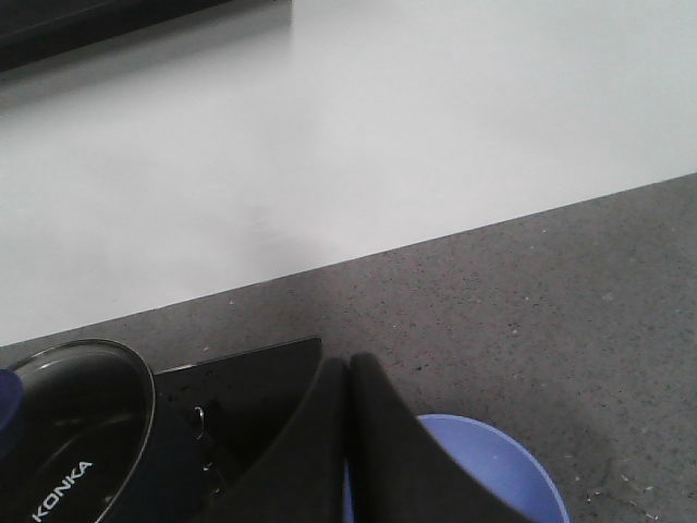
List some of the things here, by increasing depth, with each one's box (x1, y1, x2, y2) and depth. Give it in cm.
1. blue round object: [0, 369, 23, 458], 31.1 cm
2. black rice cooker: [0, 340, 205, 523], 32.9 cm
3. blue round object: [419, 414, 571, 523], 35.7 cm

